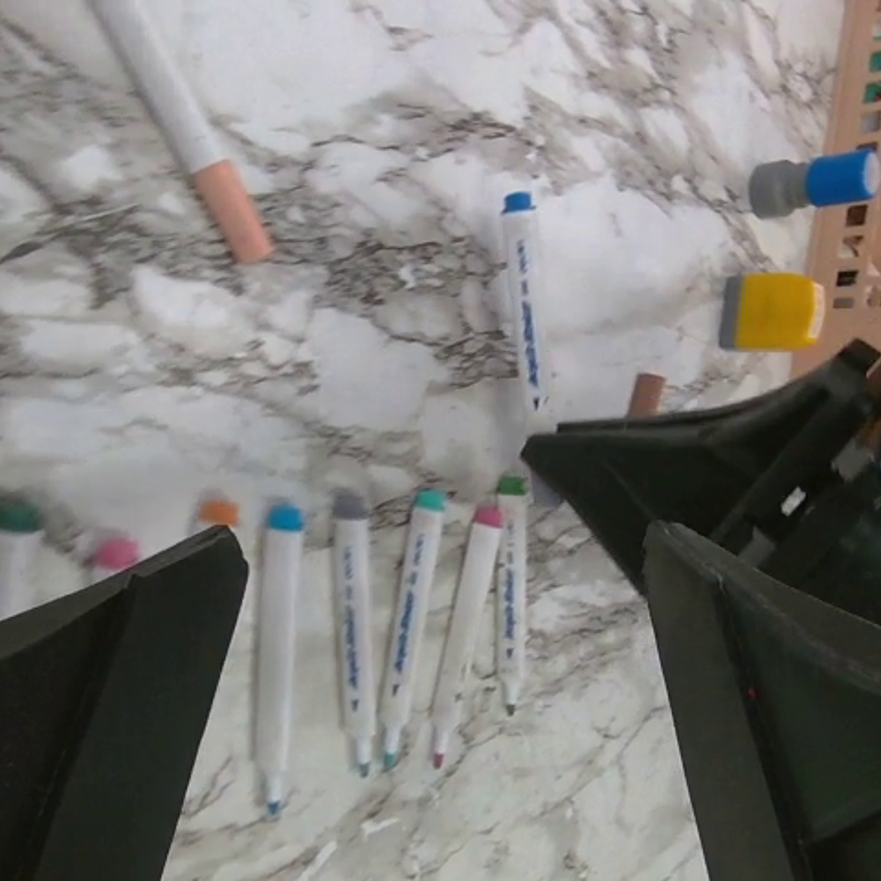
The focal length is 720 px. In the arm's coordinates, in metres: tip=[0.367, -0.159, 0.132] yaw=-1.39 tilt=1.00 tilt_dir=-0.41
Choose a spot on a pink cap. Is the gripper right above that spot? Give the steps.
Pink cap: at (112, 549)
Where the gripper would land: (219, 479)
Gap right in the image ≈ -0.034 m
Gap up in the image ≈ -0.018 m
Image right, in the arm's axes = (cos(yaw), sin(yaw)) = (cos(-1.39), sin(-1.39)) = (0.180, -0.984)
Image up, in the arm's axes = (-sin(yaw), cos(yaw)) = (0.984, 0.180)
Move = gap right · image right + gap up · image up = -0.034 · (0.180, -0.984) + (-0.018) · (0.984, 0.180) = (-0.024, 0.030) m
New position = tip + move = (0.367, -0.159) + (-0.024, 0.030) = (0.343, -0.129) m
Length of the move = √((-0.024)² + 0.030²) = 0.038 m
Lined up (within 0.02 m)? 0.038 ≥ 0.02, so no
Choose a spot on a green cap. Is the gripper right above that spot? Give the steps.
Green cap: at (15, 514)
Where the gripper would land: (219, 479)
Gap right in the image ≈ -0.059 m
Gap up in the image ≈ -0.004 m
Image right, in the arm's axes = (cos(yaw), sin(yaw)) = (cos(-1.39), sin(-1.39)) = (0.180, -0.984)
Image up, in the arm's axes = (-sin(yaw), cos(yaw)) = (0.984, 0.180)
Move = gap right · image right + gap up · image up = -0.059 · (0.180, -0.984) + (-0.004) · (0.984, 0.180) = (-0.015, 0.057) m
New position = tip + move = (0.367, -0.159) + (-0.015, 0.057) = (0.352, -0.102) m
Length of the move = √((-0.015)² + 0.057²) = 0.059 m
Lined up (within 0.02 m)? 0.059 ≥ 0.02, so no
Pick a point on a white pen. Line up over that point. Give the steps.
White pen: at (479, 560)
Where the gripper would land: (219, 479)
Gap right in the image ≈ 0.108 m
Gap up in the image ≈ -0.044 m
Image right, in the arm's axes = (cos(yaw), sin(yaw)) = (cos(-1.39), sin(-1.39)) = (0.180, -0.984)
Image up, in the arm's axes = (-sin(yaw), cos(yaw)) = (0.984, 0.180)
Move = gap right · image right + gap up · image up = 0.108 · (0.180, -0.984) + (-0.044) · (0.984, 0.180) = (-0.024, -0.114) m
New position = tip + move = (0.367, -0.159) + (-0.024, -0.114) = (0.343, -0.273) m
Length of the move = √((-0.024)² + (-0.114)²) = 0.116 m
Lined up before moving (within 0.02 m)? 0.116 ≥ 0.02, so no
